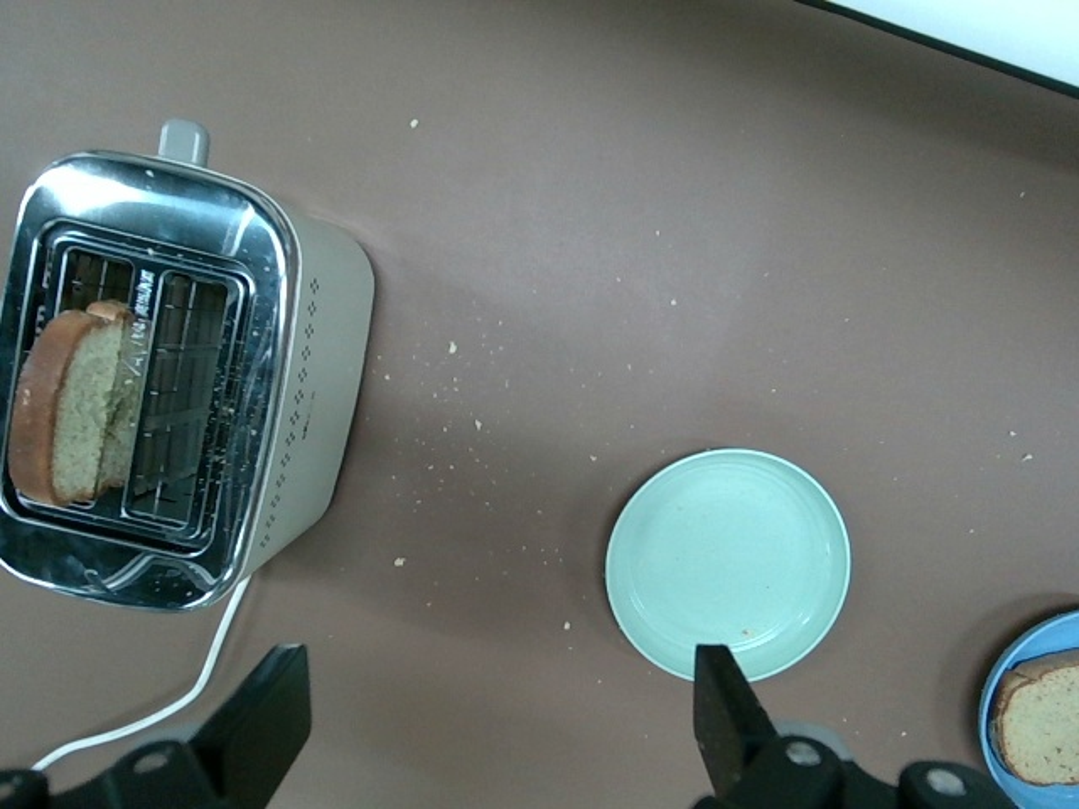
### Does dragging the toaster leftward take it away from the middle of the image?
yes

### Is the blue plate at (1054, 636) closer to the image's left edge than to its right edge?
no

